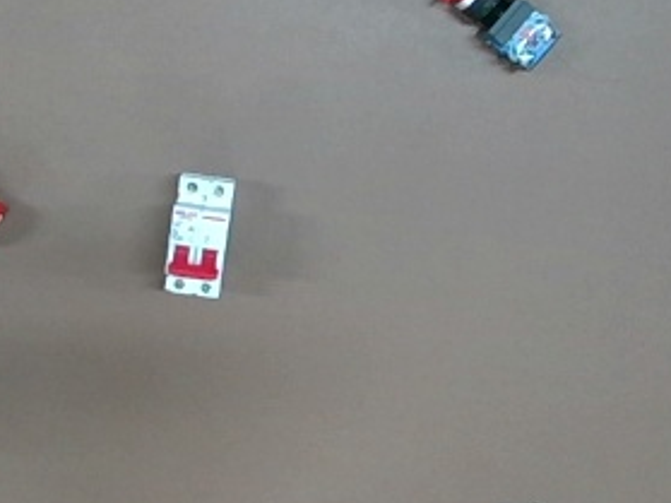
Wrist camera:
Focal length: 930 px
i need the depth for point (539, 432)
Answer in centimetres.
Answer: It's about 68.6 cm away.
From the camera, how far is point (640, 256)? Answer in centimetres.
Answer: Approximately 66.9 cm.
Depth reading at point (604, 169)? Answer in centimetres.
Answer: The camera is 65.6 cm from point (604, 169).
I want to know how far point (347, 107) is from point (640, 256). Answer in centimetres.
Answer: Somewhere around 23.3 cm.
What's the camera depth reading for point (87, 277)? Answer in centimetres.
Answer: Somewhere near 64.1 cm.
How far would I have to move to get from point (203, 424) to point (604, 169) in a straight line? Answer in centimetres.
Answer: Somewhere around 33.4 cm.
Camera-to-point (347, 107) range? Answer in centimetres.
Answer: Estimated at 63.5 cm.
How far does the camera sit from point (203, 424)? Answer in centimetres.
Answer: Around 66.6 cm.
